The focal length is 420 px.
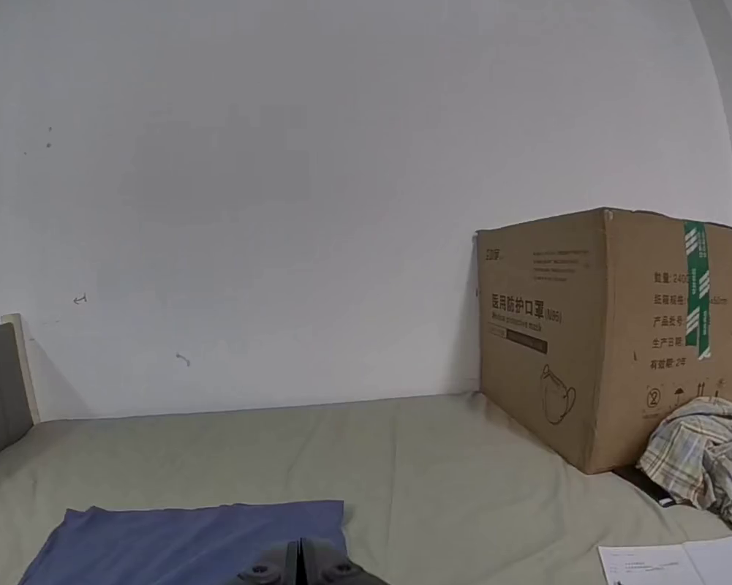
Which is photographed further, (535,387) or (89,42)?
(89,42)

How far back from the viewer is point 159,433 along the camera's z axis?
3.195 ft

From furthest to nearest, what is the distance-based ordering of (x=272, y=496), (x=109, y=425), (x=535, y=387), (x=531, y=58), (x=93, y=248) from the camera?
(x=531, y=58) > (x=93, y=248) > (x=109, y=425) > (x=535, y=387) > (x=272, y=496)

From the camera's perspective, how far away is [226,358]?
1195mm

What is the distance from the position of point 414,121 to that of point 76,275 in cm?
116.6

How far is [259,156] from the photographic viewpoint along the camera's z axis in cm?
118.2

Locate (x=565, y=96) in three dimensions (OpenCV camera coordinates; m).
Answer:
(0.701, -0.698, 1.273)

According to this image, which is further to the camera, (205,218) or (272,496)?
(205,218)

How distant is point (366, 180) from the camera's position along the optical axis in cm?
122.7

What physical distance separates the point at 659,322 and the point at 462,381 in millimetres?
701

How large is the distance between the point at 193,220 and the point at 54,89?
754mm

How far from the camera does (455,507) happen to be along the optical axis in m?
0.614

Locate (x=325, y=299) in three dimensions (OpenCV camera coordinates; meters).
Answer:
(-0.118, 0.020, 1.230)

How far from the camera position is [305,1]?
1.168m

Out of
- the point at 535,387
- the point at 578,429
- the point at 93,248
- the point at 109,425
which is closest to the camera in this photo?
the point at 578,429

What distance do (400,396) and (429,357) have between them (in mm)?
152

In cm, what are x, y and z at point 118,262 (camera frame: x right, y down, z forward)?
(-75.9, -11.7, 113.9)

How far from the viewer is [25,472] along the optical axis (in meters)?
0.692

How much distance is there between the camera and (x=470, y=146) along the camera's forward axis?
1.255m

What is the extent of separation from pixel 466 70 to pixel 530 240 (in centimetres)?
66.3

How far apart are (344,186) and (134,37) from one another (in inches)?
35.24

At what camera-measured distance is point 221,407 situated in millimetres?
1205

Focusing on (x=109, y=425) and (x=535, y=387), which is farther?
(x=109, y=425)
